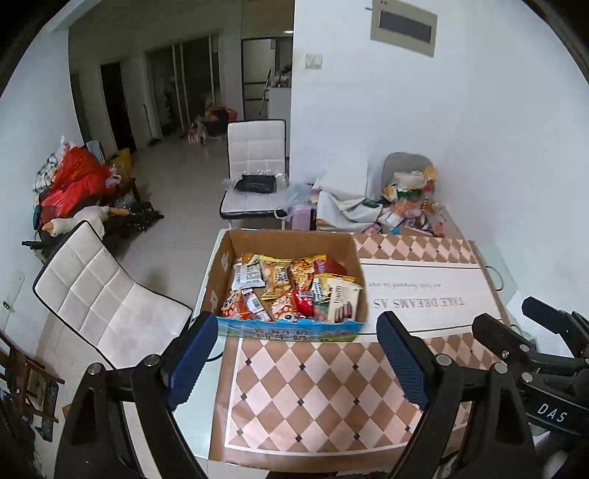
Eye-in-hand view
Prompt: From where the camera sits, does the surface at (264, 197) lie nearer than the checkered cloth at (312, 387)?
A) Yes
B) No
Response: B)

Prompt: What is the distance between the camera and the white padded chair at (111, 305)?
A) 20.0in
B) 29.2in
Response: B)

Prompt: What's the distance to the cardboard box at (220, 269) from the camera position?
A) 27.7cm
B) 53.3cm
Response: B)

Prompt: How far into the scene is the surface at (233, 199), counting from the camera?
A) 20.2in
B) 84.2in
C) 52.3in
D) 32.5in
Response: C)

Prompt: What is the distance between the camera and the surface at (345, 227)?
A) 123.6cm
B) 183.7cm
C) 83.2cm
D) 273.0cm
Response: A)

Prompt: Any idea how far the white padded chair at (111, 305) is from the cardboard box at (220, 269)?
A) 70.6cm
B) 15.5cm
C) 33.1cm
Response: A)

